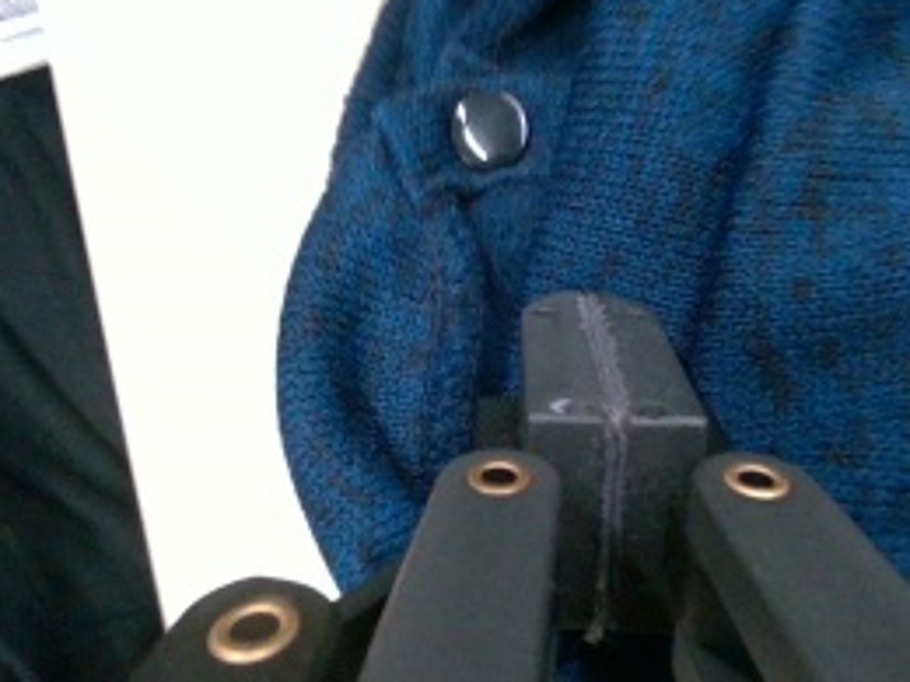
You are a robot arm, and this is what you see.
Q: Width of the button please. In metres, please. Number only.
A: 0.014
